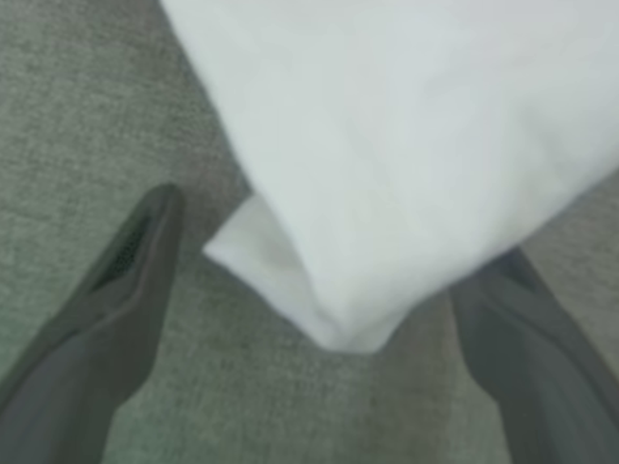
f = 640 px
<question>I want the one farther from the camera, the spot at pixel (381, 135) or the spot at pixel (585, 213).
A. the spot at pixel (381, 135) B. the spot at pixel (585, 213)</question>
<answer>B</answer>
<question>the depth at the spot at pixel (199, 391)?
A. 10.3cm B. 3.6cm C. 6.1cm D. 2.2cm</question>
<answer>A</answer>
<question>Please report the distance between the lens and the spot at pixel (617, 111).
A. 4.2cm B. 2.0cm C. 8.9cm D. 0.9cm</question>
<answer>C</answer>
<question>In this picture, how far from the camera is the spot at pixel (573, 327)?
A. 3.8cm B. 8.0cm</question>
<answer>B</answer>
